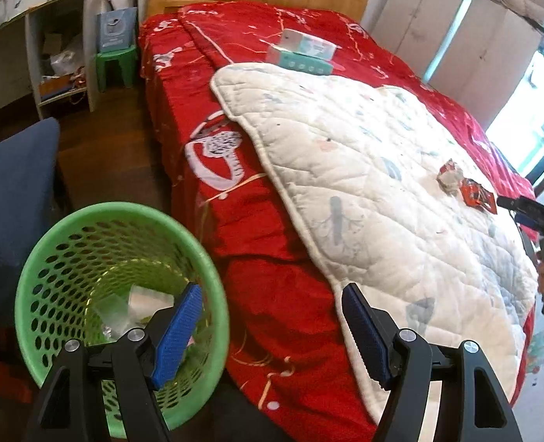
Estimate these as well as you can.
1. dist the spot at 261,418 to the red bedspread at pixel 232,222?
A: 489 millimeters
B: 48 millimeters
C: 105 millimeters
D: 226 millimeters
D
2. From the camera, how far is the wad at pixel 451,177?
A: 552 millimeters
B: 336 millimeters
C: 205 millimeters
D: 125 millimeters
B
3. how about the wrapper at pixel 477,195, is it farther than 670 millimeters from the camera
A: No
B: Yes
A
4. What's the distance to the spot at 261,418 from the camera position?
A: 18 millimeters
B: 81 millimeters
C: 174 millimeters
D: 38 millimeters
C
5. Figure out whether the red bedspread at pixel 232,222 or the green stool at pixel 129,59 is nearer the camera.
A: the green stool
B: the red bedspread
B
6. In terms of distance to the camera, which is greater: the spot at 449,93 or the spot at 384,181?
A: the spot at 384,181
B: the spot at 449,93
B
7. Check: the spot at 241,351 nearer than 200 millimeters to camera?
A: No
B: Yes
A
